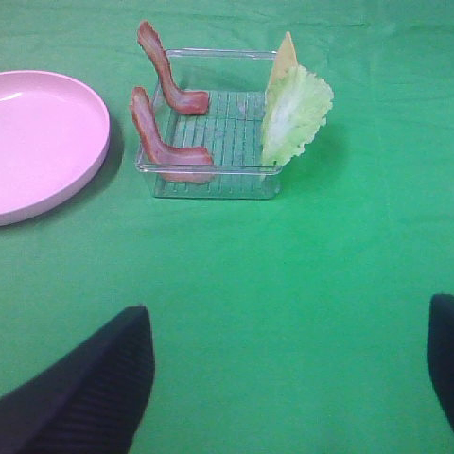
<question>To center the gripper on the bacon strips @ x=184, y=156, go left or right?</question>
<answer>left</answer>
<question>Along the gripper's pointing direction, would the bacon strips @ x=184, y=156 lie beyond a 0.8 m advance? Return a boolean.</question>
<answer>false</answer>
